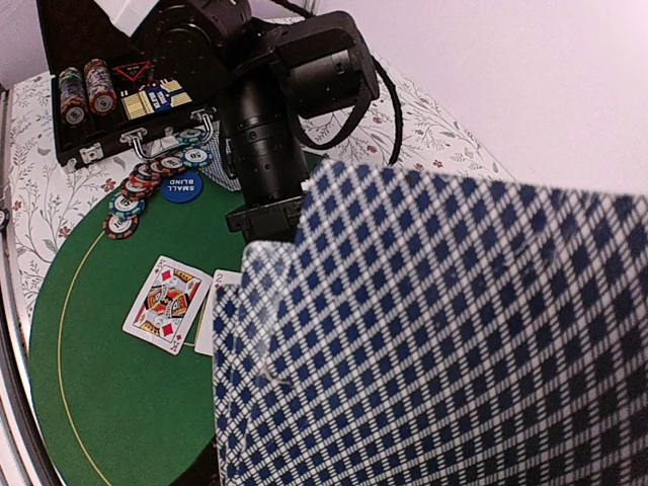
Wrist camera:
From this vantage point, how far off is the surface at 441,164? Report lengths in cm. A rough figure will do.
50 cm

The surface at 228,23 vs the surface at 427,65: is the first one nearer the camera?
yes

Along the viewing direction, how far away is the surface at 131,463? Report lengths in cm. A rough figure will do.
21 cm

What's the z-distance of the surface at 496,59 from the camera? Report lengths in cm. A rough figure will do.
47 cm

What's the range from the camera to the surface at 305,109? Report lengths in cm. A rough figure will do.
23 cm

Work out how far the surface at 579,117 is from the camera's viewpoint. Report lengths in cm. A rough figure will do.
40 cm

How far are the surface at 427,65 and the surface at 579,117 from each other? Report lengths in cm. A rough figure will do.
30 cm

